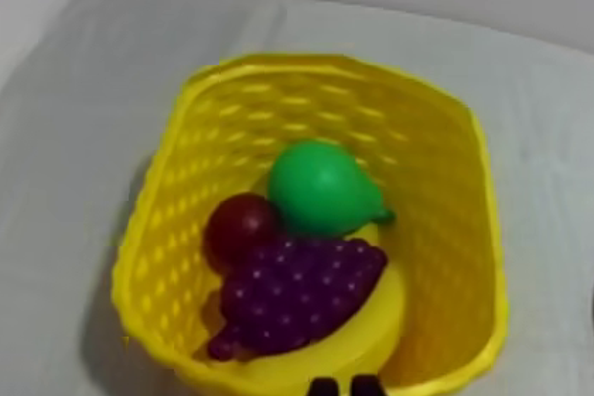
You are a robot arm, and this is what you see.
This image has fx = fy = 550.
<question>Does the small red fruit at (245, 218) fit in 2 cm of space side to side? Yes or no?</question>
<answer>No.</answer>
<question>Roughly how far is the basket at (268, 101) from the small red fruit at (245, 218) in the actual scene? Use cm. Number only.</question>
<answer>8.4</answer>
